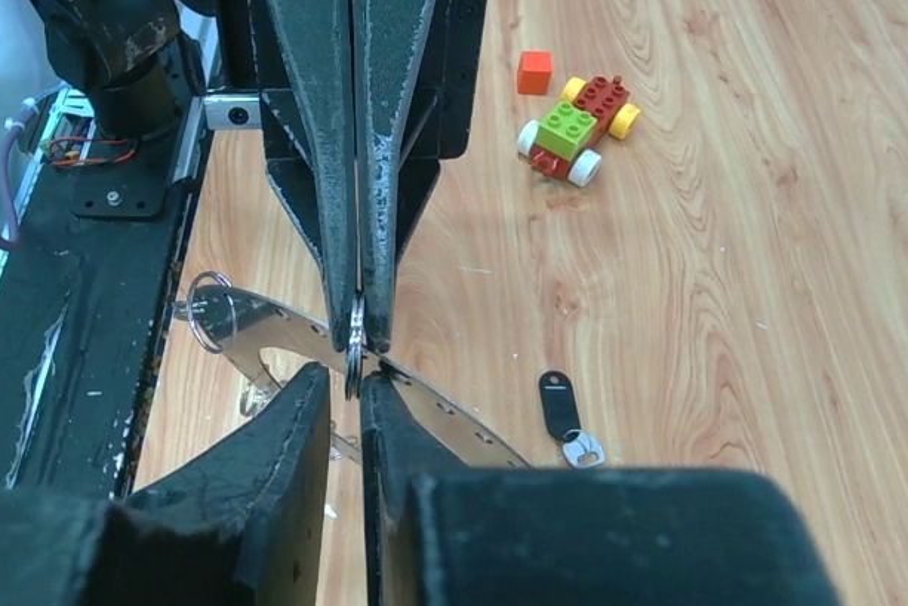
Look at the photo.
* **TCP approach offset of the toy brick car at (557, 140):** 0.311 m
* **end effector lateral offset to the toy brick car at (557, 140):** 0.143 m right
